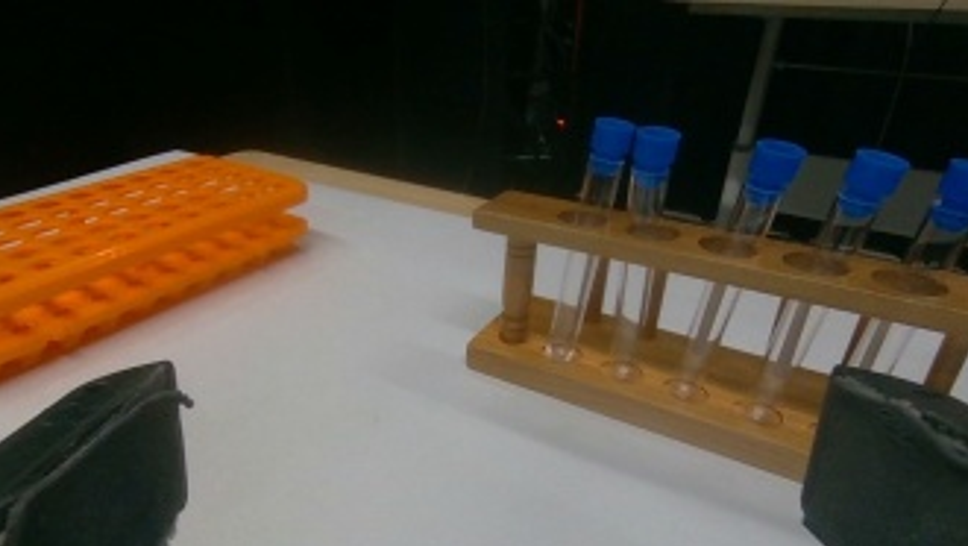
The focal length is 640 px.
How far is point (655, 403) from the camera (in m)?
0.282
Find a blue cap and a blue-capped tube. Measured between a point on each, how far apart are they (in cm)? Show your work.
Blue cap: pixel (875, 171), depth ≈ 20.9 cm
Blue-capped tube: pixel (611, 130), depth ≈ 25.2 cm
Gap in the image plane ≈ 8.0 cm
Depth gap = 25.2 - 20.9 = 4.3 cm
Straight-line distance = √(gap in the image plane² + depth gap²) = √(8.0² + 4.3²) = 9.1 cm
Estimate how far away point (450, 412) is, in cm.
30.0
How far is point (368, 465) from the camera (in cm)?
27.0
